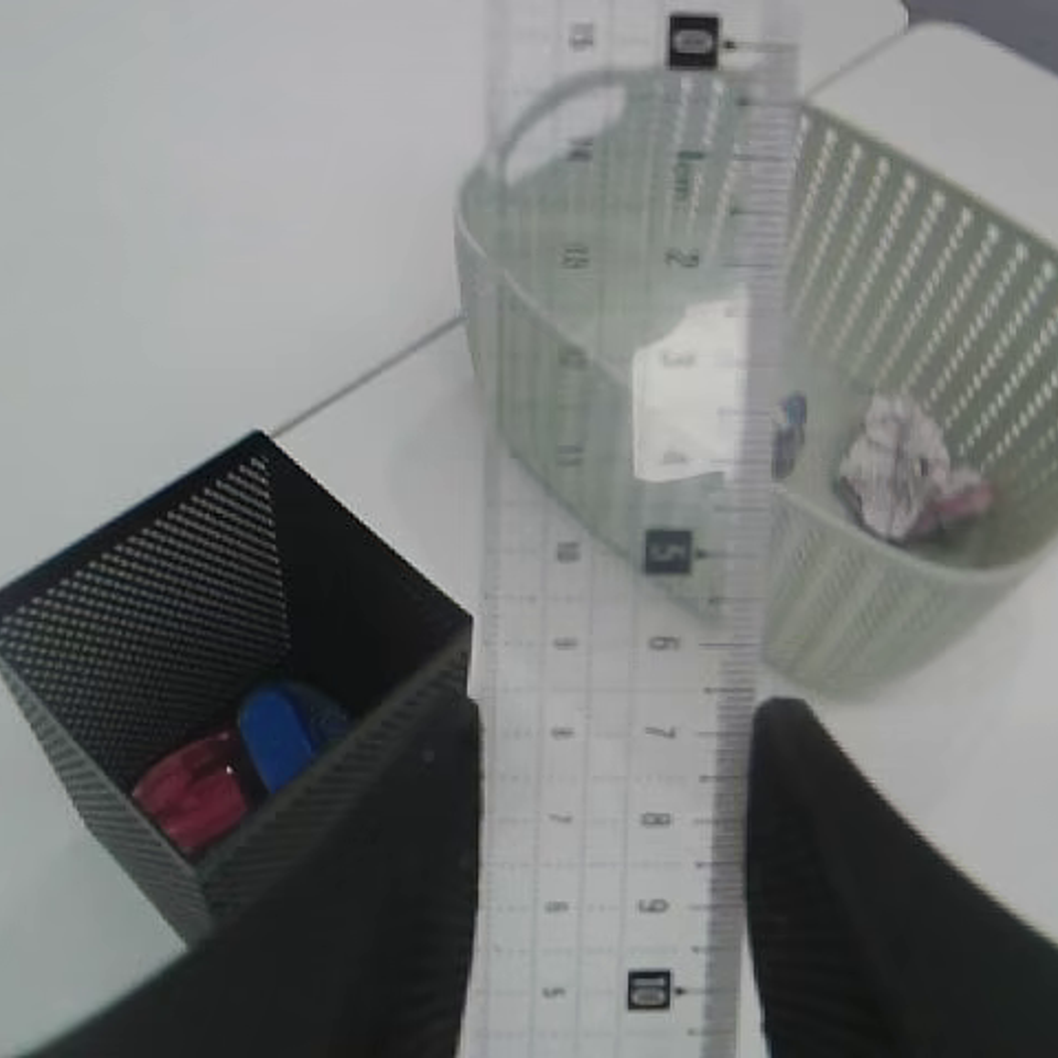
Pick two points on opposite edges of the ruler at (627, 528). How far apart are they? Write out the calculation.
Actual size ≈ 2.9 cm
Edge pixels: (485, 519), (769, 537)
Apparent size = √((769 − 485)² + (537 − 519)²) = 285 px
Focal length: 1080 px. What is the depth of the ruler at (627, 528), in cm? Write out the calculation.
Distance = focal length × actual size / apparent size = 1080 × 2.9 / 285 = 11.0 cm
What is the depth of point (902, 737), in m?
0.351
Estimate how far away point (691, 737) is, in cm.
11.6
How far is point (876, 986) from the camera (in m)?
0.068
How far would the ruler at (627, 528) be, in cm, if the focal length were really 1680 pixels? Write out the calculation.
Distance = focal length × actual size / apparent size = 1680 × 2.9 / 285 = 17.1 cm
